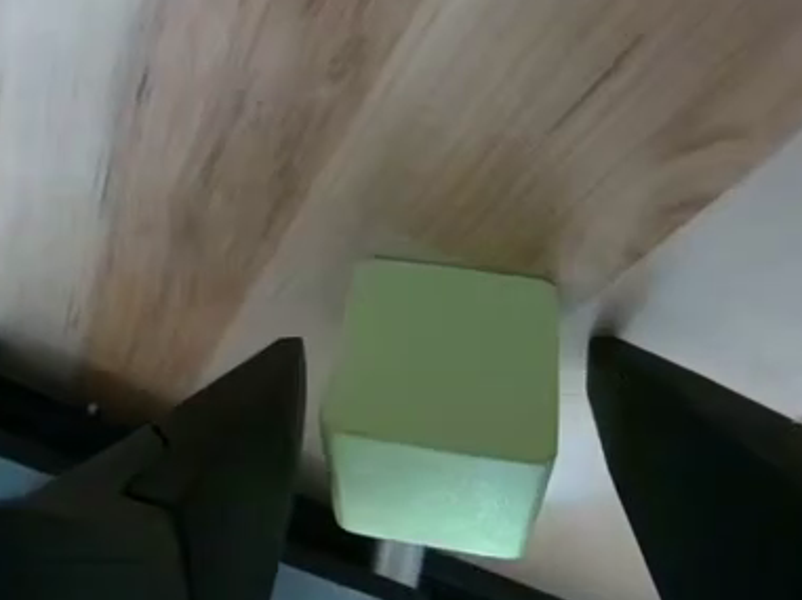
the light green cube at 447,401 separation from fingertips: 0.9 inches
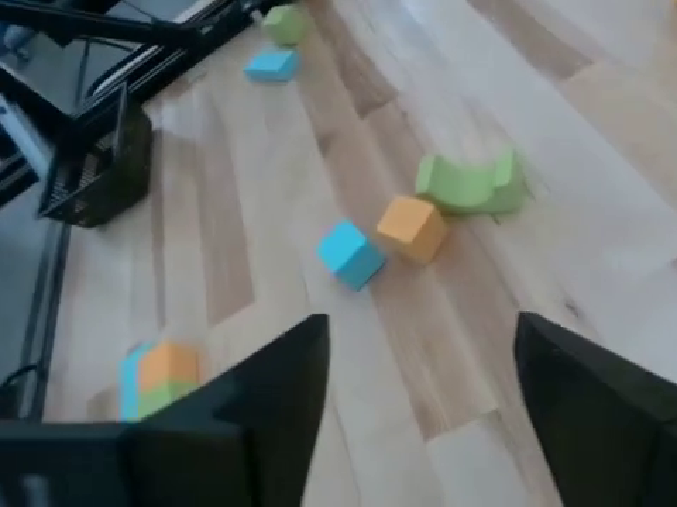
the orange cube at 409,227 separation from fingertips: 6.7 inches
